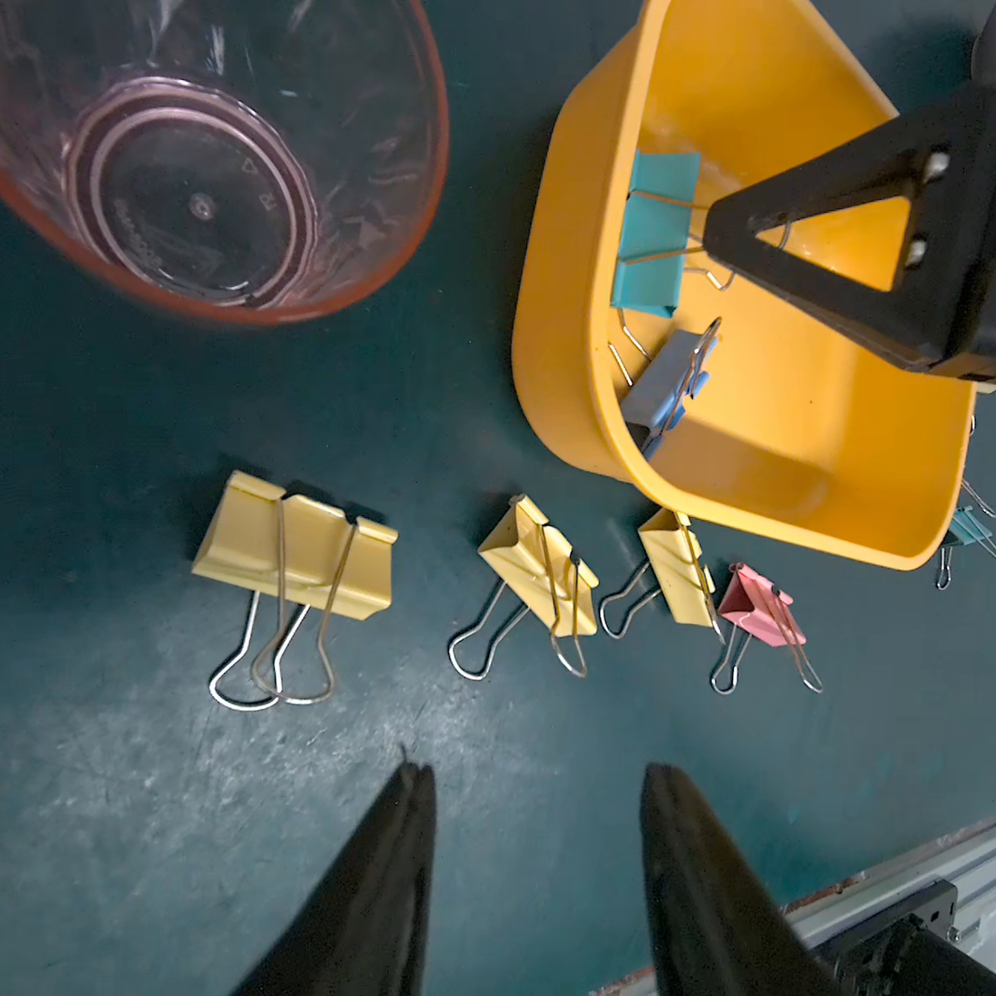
**A robot ignoring depth compares the image sizes of the pink clip at (751, 603) and the pale yellow binder clip at (270, 527). Would it underestimate or overestimate the true size of the pale yellow binder clip at (270, 527) relative to the pink clip at (751, 603)? Format: JSON**
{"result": "overestimate"}

**Would shifting the gripper to the right, as the camera sees it, shrink its sideways misalignment with the pale yellow binder clip at (270, 527)? Format: JSON**
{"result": "no"}

**Were both items moved onto the same ray from the camera without changing their distances, which would be the occluder, the pink clip at (751, 603) or the pale yellow binder clip at (270, 527)? Format: JSON**
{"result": "the pale yellow binder clip"}

**If I tell a helper to swap the pink clip at (751, 603) with the pale yellow binder clip at (270, 527), in which direction would they carry the pale yellow binder clip at (270, 527) across the image, left or right? Format: JSON**
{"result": "right"}

